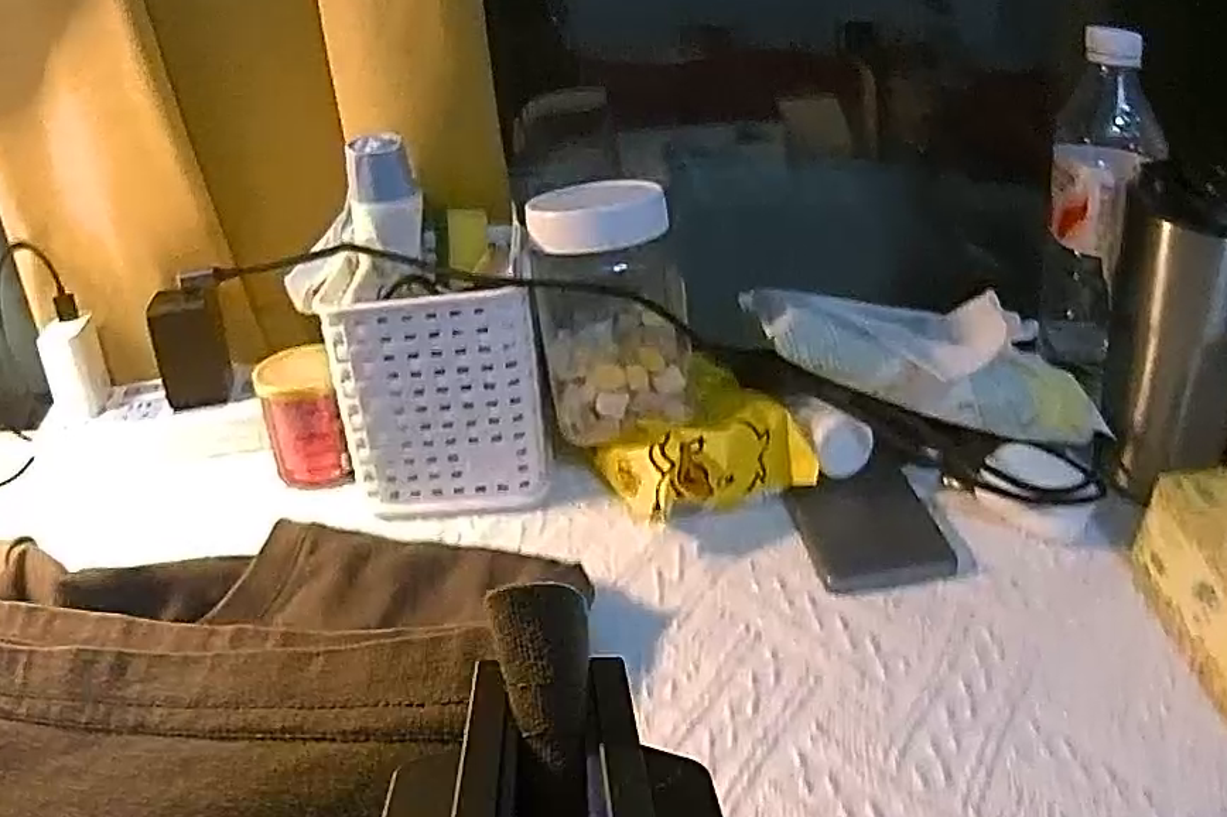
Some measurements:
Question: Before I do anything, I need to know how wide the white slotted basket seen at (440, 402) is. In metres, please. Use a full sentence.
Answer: The real width of the white slotted basket seen at (440, 402) is roughly 0.093 m.

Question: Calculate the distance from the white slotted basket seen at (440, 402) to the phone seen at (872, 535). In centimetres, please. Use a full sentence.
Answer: The Euclidean distance from the white slotted basket seen at (440, 402) to the phone seen at (872, 535) measures 20.6 cm.

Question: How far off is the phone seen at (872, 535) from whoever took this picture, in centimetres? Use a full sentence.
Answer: The phone seen at (872, 535) appears at a camera distance of 37.3 cm.

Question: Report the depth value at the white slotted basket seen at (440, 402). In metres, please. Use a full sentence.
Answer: The z-distance from the camera to the white slotted basket seen at (440, 402) is 0.397 m.

